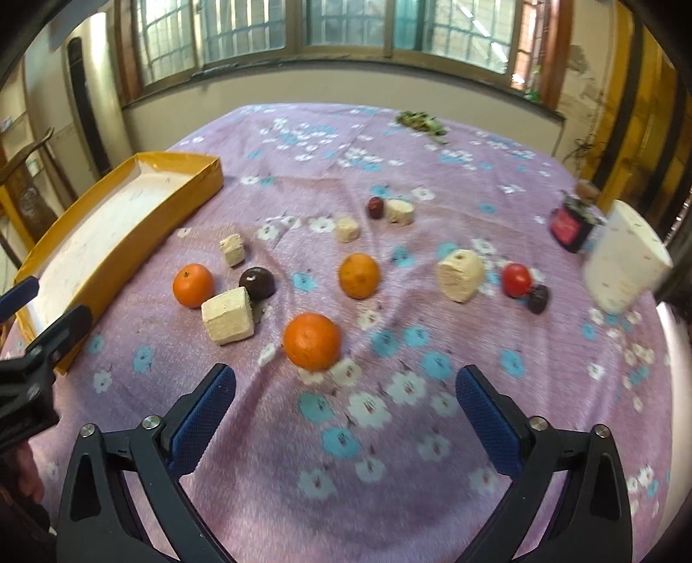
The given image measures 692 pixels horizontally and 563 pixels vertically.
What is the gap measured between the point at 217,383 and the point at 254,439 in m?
0.068

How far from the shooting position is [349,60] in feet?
2.840

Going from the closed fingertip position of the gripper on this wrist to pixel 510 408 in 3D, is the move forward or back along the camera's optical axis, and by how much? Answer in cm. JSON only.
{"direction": "back", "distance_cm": 6.1}

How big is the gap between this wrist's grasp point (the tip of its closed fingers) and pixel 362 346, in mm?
43

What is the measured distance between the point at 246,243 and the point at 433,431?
0.210m

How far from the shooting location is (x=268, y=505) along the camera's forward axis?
10.8 centimetres

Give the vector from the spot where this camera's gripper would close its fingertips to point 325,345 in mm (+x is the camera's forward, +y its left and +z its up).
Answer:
(19, 11, 5)

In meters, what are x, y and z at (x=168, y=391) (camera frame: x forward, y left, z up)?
(0.145, 0.121, -0.071)

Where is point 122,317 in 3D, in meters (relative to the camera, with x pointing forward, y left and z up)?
(0.178, 0.201, -0.025)

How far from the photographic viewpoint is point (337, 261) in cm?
22.0

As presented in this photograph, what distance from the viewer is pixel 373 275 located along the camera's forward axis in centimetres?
18.4

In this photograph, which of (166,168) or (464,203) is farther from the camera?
(166,168)

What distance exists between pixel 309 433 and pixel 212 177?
0.294 m

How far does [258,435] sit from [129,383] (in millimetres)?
114

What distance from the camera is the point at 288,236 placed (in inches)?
8.97

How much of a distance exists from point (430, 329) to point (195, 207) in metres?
0.278

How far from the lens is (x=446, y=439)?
0.134 meters

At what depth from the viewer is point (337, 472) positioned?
0.403 feet

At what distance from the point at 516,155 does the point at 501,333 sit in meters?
0.477

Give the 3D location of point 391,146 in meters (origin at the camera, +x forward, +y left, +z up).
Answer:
(0.385, -0.078, 0.233)

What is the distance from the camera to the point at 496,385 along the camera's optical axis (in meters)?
0.154

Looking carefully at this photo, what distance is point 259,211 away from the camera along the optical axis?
264 millimetres

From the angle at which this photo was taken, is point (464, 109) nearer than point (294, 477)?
No

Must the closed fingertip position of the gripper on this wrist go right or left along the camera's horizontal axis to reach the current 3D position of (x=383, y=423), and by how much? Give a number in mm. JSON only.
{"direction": "right", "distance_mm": 23}

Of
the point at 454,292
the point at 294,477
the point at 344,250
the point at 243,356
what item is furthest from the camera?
the point at 344,250

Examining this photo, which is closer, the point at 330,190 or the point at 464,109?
the point at 330,190

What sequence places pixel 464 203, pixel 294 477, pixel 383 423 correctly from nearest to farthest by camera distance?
1. pixel 294 477
2. pixel 383 423
3. pixel 464 203
